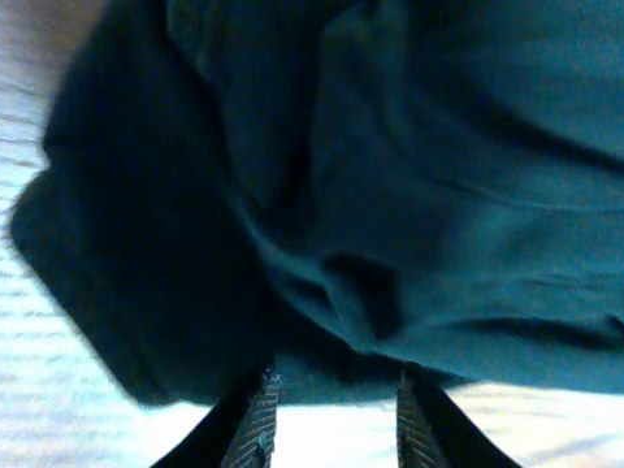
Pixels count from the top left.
1. How do the spot at (83,362) and the spot at (544,438) compare, which is closer to the camera?
(A) the spot at (544,438)
(B) the spot at (83,362)
(B) the spot at (83,362)
